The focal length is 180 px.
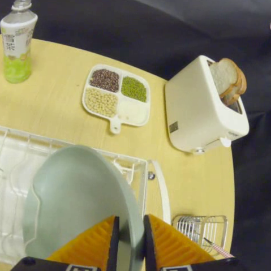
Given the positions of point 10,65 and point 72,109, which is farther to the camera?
point 72,109

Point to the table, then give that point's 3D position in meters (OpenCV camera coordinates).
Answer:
(50, 102), at (-0.178, -0.081, 0.347)

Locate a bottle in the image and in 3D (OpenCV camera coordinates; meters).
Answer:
(17, 41), at (-0.188, -0.180, 0.205)

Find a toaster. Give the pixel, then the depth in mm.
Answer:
(204, 106), 349 mm

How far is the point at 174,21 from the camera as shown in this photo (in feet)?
1.354

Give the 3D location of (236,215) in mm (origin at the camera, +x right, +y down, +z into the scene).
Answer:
(514, 451, 732)

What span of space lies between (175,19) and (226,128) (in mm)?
378

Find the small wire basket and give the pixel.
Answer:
[201, 230]

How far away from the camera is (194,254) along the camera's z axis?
75 millimetres

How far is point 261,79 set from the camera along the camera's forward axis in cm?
57.8

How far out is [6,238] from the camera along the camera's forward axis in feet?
0.626

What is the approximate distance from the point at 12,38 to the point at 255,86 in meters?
0.822

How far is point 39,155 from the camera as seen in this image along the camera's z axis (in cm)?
29.1

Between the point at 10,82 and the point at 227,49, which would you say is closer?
the point at 10,82

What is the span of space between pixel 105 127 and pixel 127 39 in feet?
1.117

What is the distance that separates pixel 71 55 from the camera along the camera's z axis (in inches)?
17.20

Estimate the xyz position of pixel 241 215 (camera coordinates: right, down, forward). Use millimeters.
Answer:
(529, 442, 706)

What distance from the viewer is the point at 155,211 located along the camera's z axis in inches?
14.34

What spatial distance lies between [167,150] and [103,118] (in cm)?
18.4

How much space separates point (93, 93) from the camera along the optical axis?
0.400 m

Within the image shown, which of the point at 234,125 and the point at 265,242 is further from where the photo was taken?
the point at 265,242
